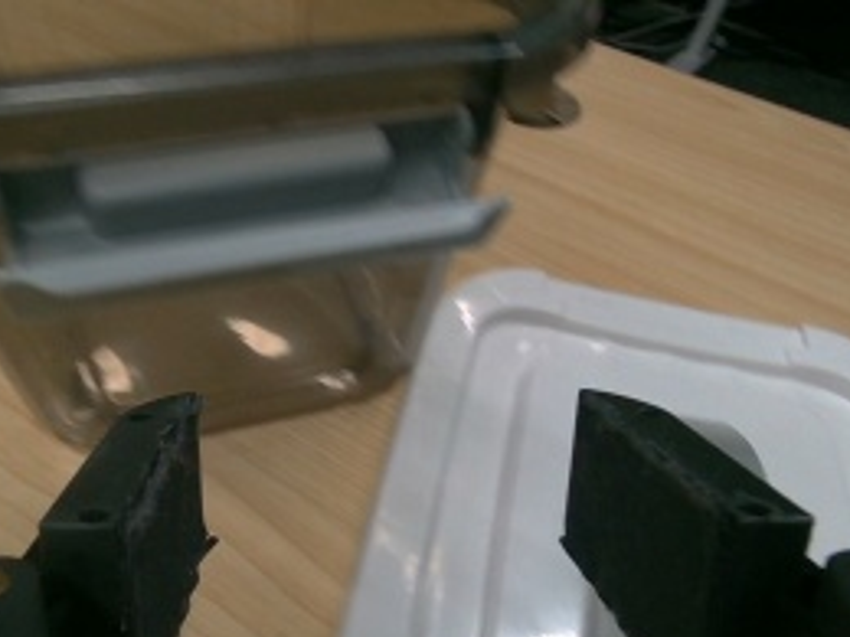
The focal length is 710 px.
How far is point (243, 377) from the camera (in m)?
0.217
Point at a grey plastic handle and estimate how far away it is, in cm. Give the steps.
Position in the image: (407, 230)
Opposite edges: (0, 295), (503, 212)
Apparent size = √((503 - 0)² + (295 - 212)²) = 510 px
True size ≈ 10.8 cm
Depth = focal length · true size / apparent size = 710 · 10.8 / 510 = 15.0 cm
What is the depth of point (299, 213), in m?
0.150
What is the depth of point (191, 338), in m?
0.193
